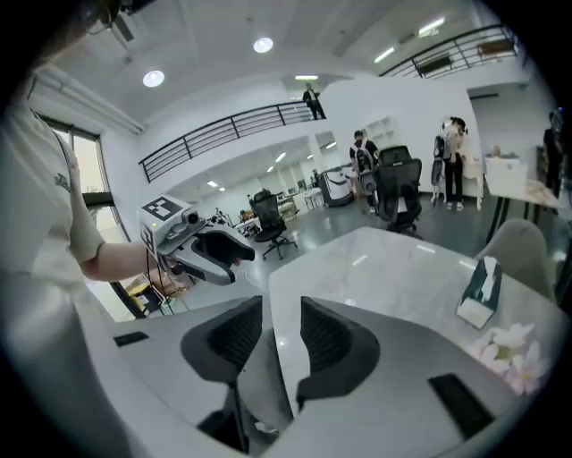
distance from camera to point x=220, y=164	3419 millimetres.
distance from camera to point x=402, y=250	447 millimetres.
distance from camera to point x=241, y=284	2004 millimetres.
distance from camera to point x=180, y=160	3096 millimetres.
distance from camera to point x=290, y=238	2965 millimetres.
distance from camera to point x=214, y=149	3227 millimetres.
